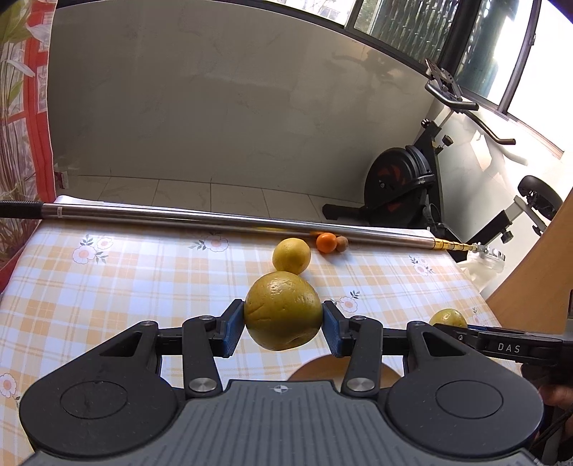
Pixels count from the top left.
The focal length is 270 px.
1. Can you tell how far the exercise bike at pixel [405, 182] is from the camera? Roughly is fine.
about 123 centimetres
2. How far apart, point to point, are the exercise bike at pixel [405, 182] and the spot at pixel [341, 96]? Roughly is fine.
about 57 centimetres
3. Find the depth of the checked tablecloth at pixel [125, 287]. Roughly is fine.
about 31 centimetres
4. Camera-to-yellow-green fruit at pixel [283, 310] range? Roughly is fine.
about 13 centimetres
5. Which is the more distant of the spot at pixel [197, 42] and the spot at pixel [341, 96]?
the spot at pixel [341, 96]
6. What is the distance between the camera and the spot at pixel [201, 128]? Roughly is fine.
about 124 centimetres
7. Tell me if the spot at pixel [308, 217] is beyond 270 centimetres from the camera.
no
